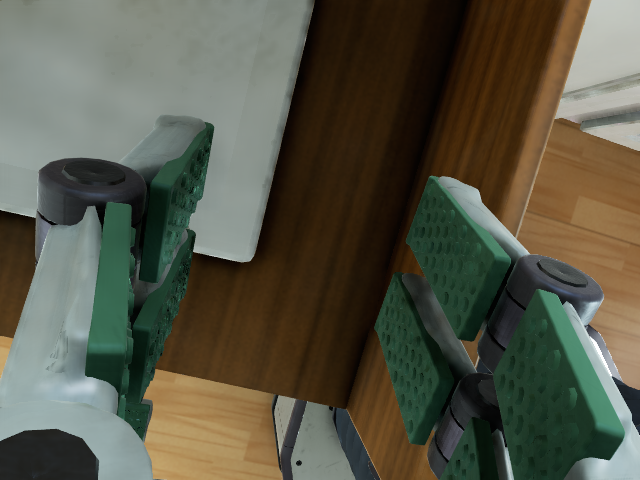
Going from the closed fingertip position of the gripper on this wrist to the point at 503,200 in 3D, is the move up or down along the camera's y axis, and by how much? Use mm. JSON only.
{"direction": "up", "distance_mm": 19}

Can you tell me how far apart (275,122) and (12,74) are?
0.353 ft

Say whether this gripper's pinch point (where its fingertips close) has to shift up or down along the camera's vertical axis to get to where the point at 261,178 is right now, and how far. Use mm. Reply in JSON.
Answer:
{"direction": "up", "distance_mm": 33}

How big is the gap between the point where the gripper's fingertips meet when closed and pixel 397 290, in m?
0.031

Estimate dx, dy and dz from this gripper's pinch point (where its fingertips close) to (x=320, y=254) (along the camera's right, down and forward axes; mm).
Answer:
(4, 1, 130)

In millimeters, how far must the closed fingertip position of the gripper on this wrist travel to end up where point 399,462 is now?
106

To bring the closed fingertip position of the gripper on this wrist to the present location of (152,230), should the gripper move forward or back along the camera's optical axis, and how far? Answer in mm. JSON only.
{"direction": "back", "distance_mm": 38}

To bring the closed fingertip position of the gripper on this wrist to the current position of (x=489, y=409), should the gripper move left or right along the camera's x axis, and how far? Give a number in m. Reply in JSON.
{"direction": "right", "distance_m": 0.038}

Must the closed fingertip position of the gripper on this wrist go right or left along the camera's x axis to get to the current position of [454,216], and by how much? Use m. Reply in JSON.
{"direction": "right", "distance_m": 0.035}

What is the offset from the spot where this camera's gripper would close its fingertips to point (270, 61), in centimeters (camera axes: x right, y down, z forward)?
(-1.8, -8.4, 9.6)

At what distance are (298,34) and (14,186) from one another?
136mm

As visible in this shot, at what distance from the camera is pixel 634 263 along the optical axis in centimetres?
113.1

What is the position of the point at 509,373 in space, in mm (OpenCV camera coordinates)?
(33, 23, 89)

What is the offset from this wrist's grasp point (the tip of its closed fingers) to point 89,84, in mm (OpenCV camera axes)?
(-91, -70, 86)

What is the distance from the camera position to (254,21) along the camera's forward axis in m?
0.222

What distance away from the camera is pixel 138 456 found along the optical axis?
0.128ft

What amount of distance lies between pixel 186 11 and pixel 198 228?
91 mm

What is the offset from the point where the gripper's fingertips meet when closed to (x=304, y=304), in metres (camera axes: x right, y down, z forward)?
(-0.004, 0.026, 0.132)

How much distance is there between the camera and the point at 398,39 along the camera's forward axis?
0.253 m

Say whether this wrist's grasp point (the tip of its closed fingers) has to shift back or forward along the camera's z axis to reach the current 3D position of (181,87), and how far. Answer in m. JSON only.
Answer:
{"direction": "forward", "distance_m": 0.091}
